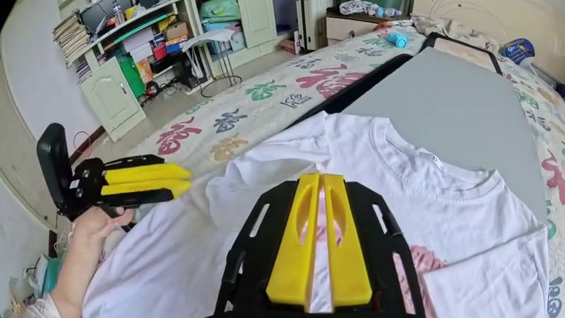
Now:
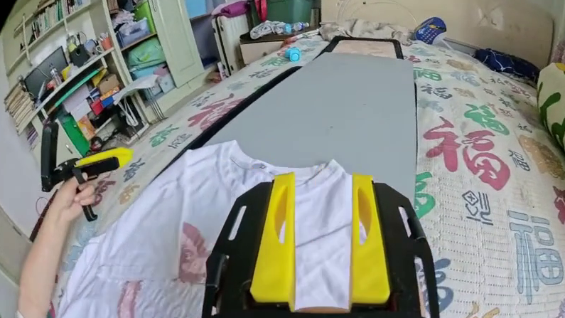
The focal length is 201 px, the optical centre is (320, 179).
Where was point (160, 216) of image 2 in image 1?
hidden
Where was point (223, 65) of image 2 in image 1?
[300, 34]
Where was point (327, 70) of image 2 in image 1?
[443, 68]
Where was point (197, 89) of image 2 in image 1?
[268, 55]
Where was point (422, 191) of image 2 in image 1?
[549, 217]
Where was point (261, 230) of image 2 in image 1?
moved
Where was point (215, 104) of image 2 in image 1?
[327, 71]
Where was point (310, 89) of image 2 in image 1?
[437, 83]
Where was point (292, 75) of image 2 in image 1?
[409, 62]
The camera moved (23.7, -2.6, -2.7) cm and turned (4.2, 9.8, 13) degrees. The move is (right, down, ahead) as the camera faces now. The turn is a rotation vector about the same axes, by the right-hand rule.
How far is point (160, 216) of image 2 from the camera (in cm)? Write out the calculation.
Match in image 1: hidden, so can't triangulate
Depth by eye ≈ 30.5 cm
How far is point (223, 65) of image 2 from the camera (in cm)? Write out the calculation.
Match in image 1: (300, 34)
Lens distortion: too large to triangulate
Depth by eye ≈ 203.1 cm
